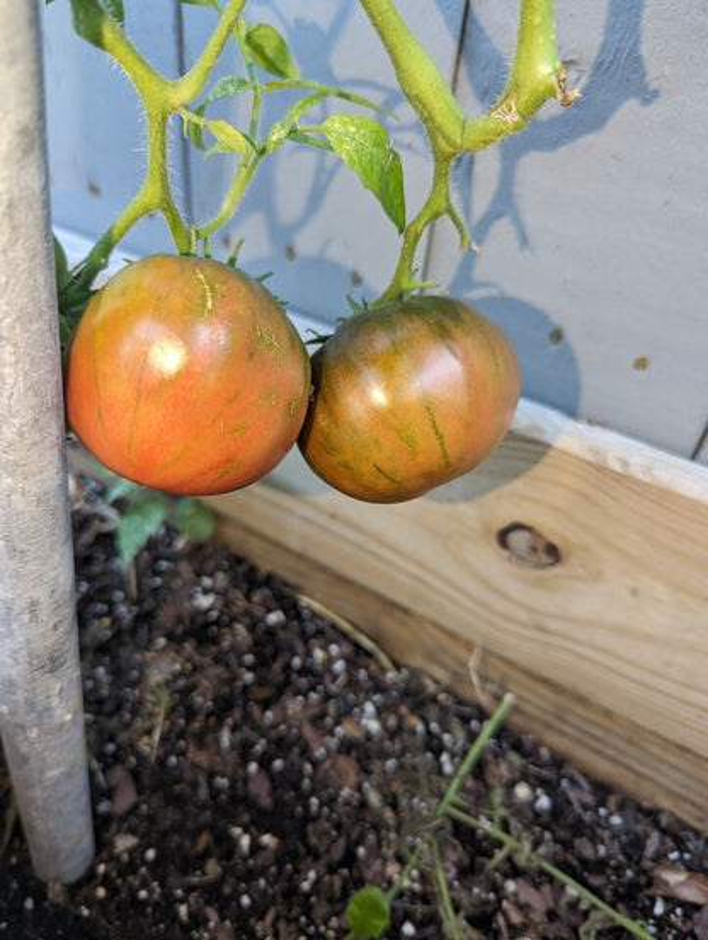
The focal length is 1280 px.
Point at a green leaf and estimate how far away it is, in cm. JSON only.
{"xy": [370, 159], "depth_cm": 37.6}
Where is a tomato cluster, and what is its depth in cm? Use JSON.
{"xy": [264, 395], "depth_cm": 37.3}
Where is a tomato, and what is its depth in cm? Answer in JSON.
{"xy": [186, 377], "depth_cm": 36.3}
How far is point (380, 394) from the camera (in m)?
0.403
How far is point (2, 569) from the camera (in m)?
0.422
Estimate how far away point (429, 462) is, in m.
0.413
